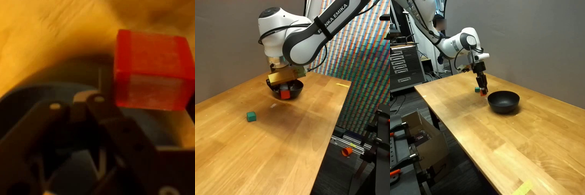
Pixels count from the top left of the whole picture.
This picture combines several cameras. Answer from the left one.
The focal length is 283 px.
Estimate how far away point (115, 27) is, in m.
0.232
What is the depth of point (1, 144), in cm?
9.6
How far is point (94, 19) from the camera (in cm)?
23.3
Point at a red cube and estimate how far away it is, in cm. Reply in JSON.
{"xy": [156, 57], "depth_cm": 15.7}
